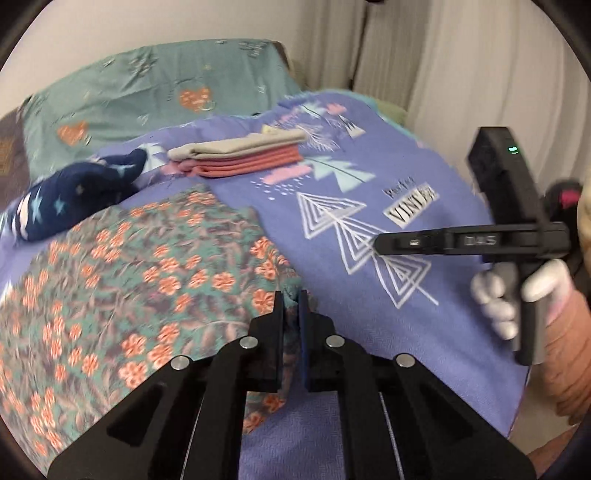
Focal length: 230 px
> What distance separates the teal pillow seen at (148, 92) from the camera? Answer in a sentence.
The image puts the teal pillow seen at (148, 92) at a depth of 68.2 centimeters.
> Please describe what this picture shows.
A black gripper reaches towards a bed covered with patterned fabrics and a stack of folded cloths, while a white-gloved hand holds another black device at the right.
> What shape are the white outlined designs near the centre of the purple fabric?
Triangular, with lined interiors
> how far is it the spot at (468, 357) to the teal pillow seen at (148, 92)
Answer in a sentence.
The segment joining the spot at (468, 357) and the teal pillow seen at (148, 92) has a length of 121.5 centimeters.
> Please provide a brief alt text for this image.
Black gripper above a bed with patterned textiles
